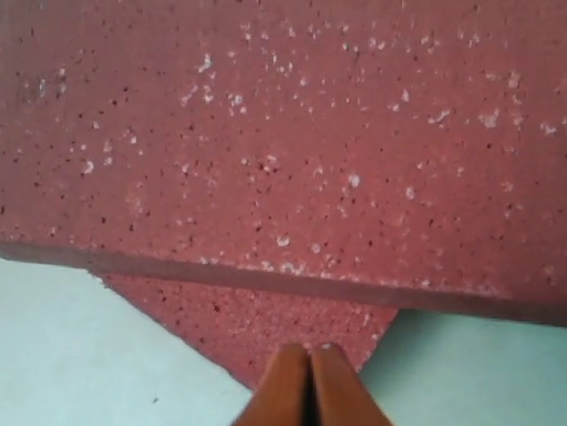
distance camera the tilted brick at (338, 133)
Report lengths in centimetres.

17.8

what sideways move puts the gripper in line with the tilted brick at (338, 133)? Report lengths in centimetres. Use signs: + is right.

+1.0

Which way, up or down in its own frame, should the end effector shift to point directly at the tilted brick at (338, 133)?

up

